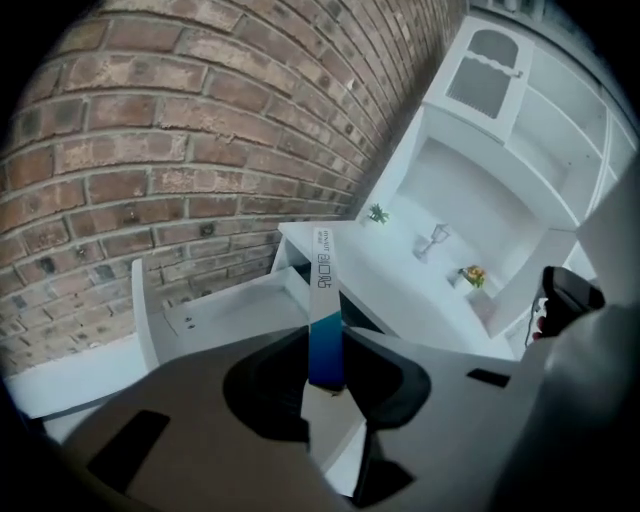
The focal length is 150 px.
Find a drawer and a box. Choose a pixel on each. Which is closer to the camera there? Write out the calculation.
Drawer: pixel (235, 313), depth ≈ 30.7 cm
Box: pixel (327, 301), depth ≈ 10.6 cm
Comparison: 10.6 < 30.7
Answer: box
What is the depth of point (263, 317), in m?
0.33
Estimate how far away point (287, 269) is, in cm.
38.3
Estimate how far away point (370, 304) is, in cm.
22.9
